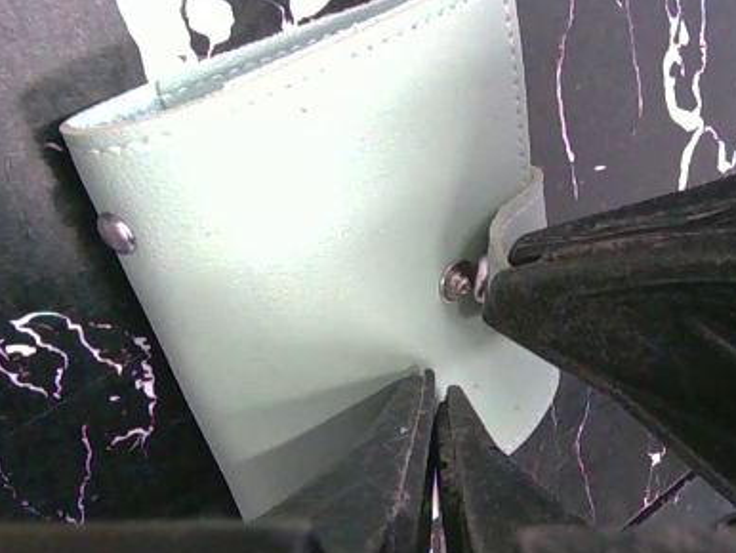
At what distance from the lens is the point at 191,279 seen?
0.379 ft

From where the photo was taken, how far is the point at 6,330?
0.12m

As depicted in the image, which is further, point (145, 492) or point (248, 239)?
point (145, 492)

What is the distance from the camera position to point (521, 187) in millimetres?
145

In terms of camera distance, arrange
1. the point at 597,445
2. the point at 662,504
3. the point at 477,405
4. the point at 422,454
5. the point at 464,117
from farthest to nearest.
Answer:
the point at 662,504 > the point at 597,445 > the point at 477,405 > the point at 464,117 > the point at 422,454

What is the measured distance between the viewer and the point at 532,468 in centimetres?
20.7

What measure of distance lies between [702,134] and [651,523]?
144mm

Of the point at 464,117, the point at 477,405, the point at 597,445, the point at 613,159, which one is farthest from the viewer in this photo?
the point at 597,445

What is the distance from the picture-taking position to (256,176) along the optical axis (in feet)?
0.37

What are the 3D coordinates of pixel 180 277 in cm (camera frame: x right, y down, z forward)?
(-2.8, 0.0, 11.5)

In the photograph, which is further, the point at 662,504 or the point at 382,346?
the point at 662,504

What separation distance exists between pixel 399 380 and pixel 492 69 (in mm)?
59

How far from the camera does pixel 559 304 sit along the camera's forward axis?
117mm

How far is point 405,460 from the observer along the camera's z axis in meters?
0.10

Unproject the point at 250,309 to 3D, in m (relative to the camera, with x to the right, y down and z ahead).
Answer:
(-0.018, 0.005, 0.121)

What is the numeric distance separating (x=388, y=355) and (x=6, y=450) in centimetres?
6.4

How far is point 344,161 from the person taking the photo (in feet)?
0.39

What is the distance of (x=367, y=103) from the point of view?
0.389 feet

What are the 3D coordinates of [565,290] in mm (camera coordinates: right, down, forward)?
(31, 2, 116)

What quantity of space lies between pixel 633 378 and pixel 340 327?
0.165 ft

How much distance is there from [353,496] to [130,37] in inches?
2.93

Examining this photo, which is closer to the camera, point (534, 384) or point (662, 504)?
point (534, 384)
